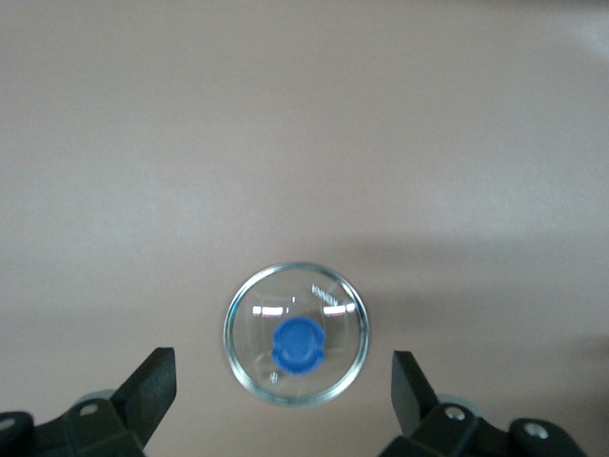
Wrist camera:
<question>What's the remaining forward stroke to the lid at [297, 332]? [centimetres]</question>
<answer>I'd say 21.7 centimetres.</answer>
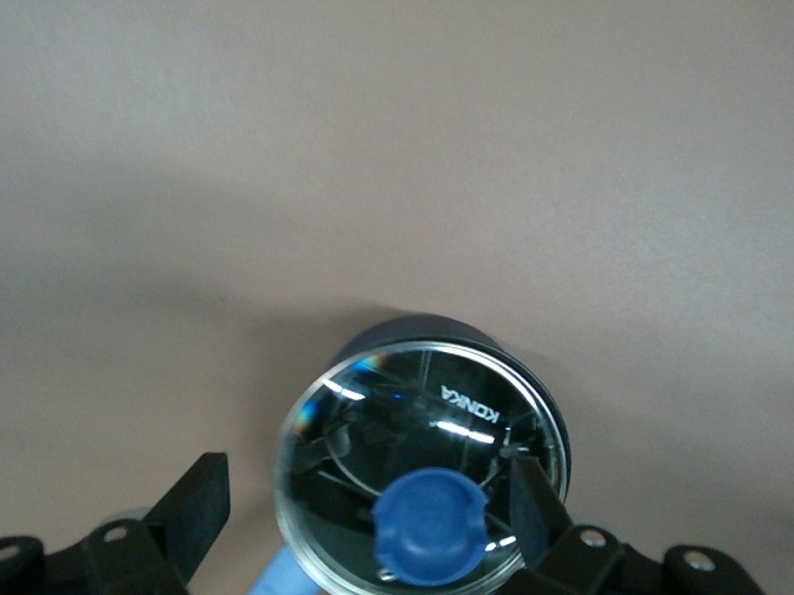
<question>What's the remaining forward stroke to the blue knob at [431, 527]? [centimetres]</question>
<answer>I'd say 6.6 centimetres.</answer>
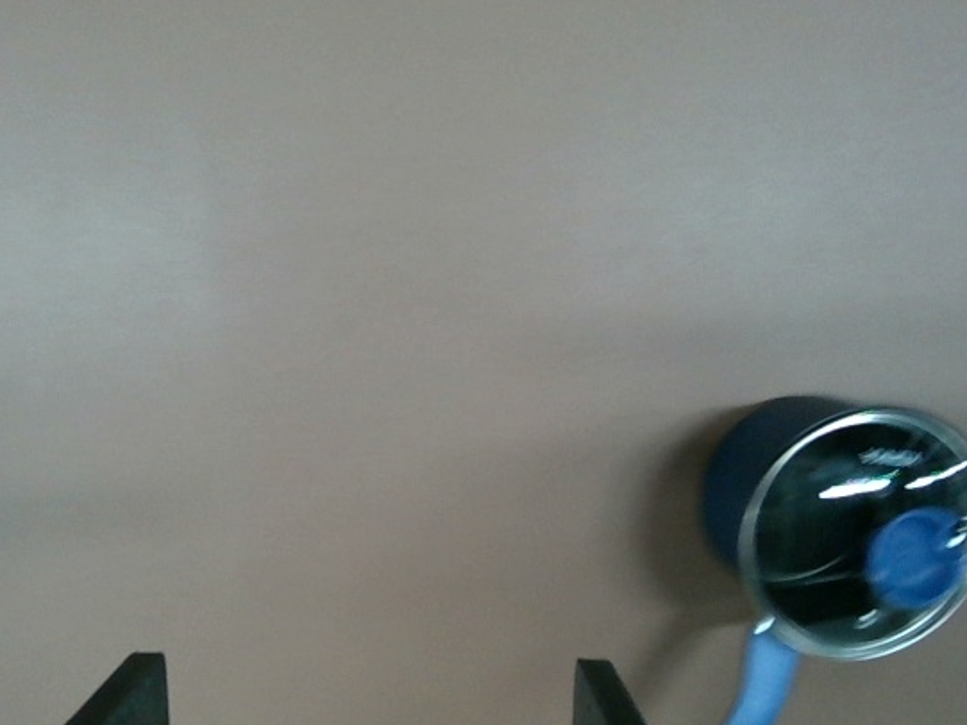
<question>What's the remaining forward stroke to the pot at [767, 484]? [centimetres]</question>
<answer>I'd say 29.1 centimetres.</answer>
